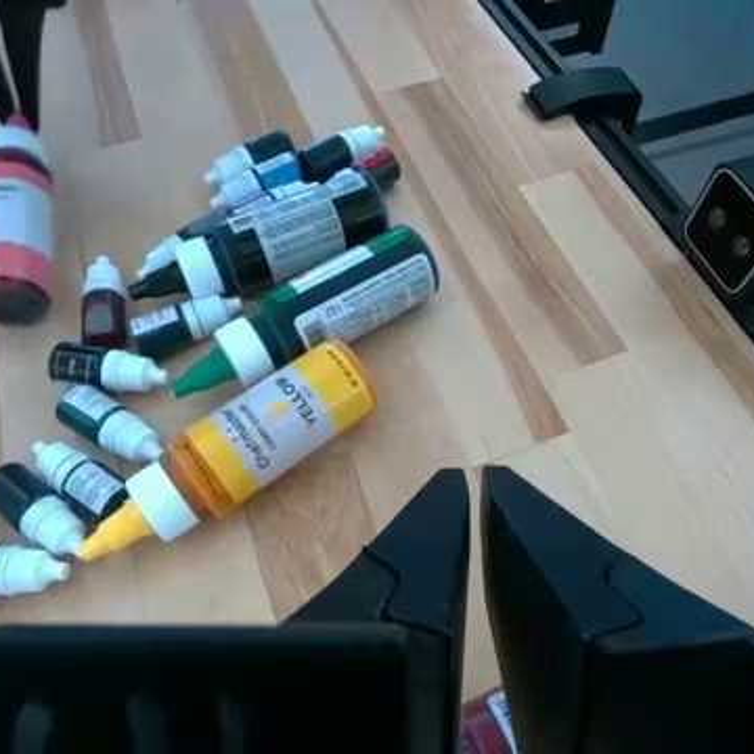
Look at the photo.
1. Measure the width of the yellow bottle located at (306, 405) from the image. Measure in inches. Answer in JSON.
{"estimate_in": 1.3}
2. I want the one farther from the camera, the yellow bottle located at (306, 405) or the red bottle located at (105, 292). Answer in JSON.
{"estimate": "red bottle"}
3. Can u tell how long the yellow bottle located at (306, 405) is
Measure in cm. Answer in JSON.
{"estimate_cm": 12.1}
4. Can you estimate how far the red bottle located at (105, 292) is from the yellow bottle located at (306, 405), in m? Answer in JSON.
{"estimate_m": 0.119}
